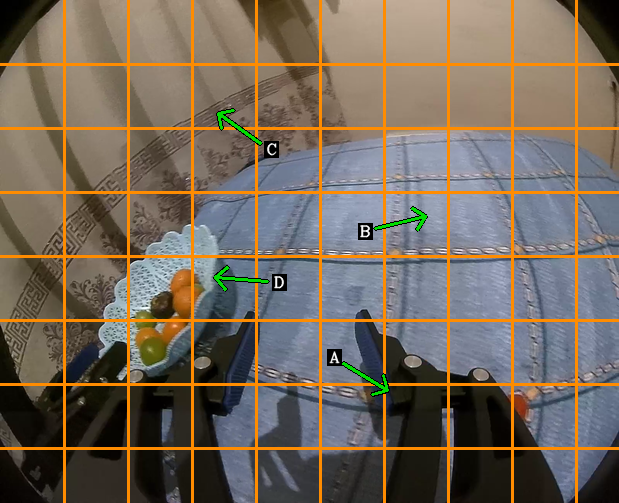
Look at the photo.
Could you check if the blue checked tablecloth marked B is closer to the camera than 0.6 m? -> Yes.
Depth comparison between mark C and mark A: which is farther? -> mark C
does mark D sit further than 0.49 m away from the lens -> No.
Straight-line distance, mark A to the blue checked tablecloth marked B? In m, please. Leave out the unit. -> 0.210
